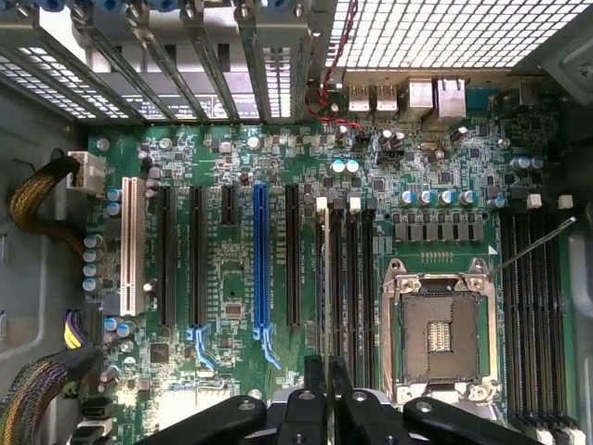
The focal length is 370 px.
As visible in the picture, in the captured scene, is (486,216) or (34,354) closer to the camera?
(34,354)

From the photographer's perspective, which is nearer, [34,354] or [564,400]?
[34,354]

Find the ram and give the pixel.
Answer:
(326,279)

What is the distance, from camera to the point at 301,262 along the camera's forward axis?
0.788 ft

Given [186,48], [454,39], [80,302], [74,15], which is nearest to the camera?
[74,15]

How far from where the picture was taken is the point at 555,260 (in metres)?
0.24

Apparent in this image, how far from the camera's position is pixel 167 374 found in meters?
0.23

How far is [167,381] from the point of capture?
23.2 centimetres

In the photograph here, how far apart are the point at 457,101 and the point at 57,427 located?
0.31m

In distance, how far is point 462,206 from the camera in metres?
0.25

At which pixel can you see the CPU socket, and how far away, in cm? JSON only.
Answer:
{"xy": [436, 334], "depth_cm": 23.9}

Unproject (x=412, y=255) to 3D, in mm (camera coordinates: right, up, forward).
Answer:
(77, -22, 243)

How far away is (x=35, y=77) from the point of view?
0.573 ft

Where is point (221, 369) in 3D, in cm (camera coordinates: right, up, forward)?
(-4.8, -9.5, 23.4)

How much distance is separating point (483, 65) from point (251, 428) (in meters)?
0.22

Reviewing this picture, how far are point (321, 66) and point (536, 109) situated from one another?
6.20 inches

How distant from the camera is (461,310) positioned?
0.784ft

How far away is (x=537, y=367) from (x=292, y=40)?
25.1 centimetres

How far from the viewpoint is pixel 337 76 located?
0.717ft
